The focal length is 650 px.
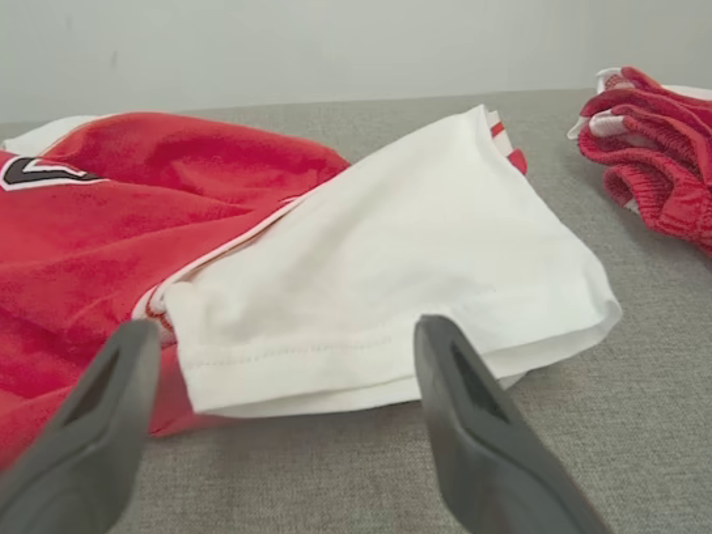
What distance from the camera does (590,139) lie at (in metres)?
0.341

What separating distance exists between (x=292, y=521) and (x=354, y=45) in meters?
0.522

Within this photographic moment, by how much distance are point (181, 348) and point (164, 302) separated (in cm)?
1.8

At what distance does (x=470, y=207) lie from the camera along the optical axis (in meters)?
0.215

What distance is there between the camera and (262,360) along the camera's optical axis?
0.555 feet

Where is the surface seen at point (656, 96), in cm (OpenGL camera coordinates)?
(13.8, 7.8, -31.1)

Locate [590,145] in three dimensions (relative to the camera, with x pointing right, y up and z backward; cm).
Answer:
(11.8, 6.1, -33.8)

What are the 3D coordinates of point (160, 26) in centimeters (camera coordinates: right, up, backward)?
(-17.9, 22.0, -59.2)

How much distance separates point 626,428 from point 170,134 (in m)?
0.203

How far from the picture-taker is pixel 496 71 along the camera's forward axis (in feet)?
2.122

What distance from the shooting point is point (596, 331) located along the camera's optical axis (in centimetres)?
18.4

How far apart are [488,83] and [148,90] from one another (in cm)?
33.0

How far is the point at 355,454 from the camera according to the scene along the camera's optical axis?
0.656 feet

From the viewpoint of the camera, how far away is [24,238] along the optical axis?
22.2 centimetres

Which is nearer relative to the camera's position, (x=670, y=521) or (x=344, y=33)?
(x=670, y=521)

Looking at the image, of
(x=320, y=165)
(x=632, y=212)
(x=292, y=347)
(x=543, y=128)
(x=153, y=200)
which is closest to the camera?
(x=292, y=347)

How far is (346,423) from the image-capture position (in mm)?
209

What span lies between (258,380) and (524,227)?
3.86 inches

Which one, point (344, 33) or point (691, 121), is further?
point (344, 33)

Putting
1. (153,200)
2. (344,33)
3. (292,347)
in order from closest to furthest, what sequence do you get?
1. (292,347)
2. (153,200)
3. (344,33)

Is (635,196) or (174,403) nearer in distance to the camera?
(174,403)

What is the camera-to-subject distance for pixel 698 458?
0.203 m

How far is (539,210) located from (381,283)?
58mm
